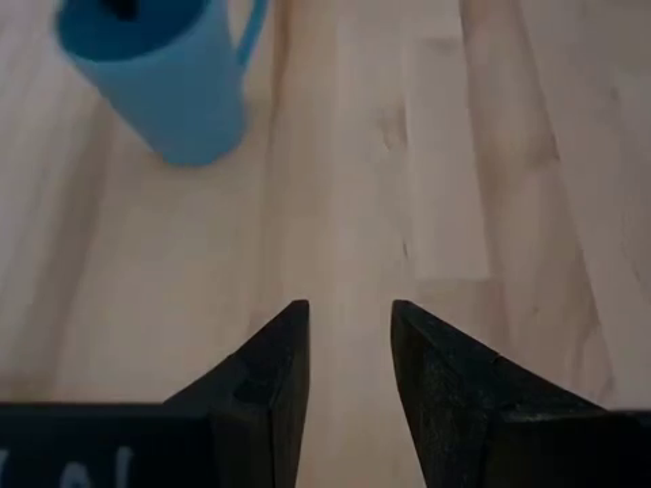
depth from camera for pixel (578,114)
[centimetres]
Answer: 29.1 cm.
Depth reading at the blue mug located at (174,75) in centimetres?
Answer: 22.1 cm.
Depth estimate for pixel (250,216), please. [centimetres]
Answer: 27.8 cm.
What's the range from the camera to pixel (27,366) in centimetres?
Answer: 24.6 cm.
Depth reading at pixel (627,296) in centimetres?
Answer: 23.9 cm.
